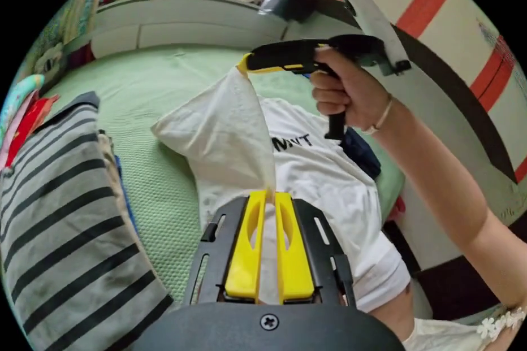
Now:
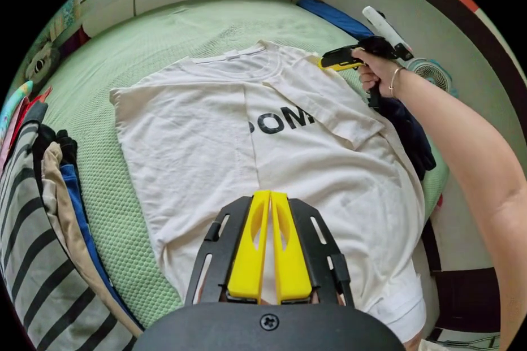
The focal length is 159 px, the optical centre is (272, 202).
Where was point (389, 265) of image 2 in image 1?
[360, 238]
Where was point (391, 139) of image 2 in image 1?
[345, 155]
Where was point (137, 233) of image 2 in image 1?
[176, 211]
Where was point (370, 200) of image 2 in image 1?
[335, 194]
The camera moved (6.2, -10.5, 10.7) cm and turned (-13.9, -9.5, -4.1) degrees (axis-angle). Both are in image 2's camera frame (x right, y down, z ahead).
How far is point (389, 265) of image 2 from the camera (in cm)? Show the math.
In image 1: (360, 238)
Lens distortion: too large to triangulate
Estimated depth ≈ 26.3 cm
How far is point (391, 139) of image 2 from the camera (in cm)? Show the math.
In image 1: (345, 155)
Lens distortion: too large to triangulate
Estimated depth ≈ 30.9 cm
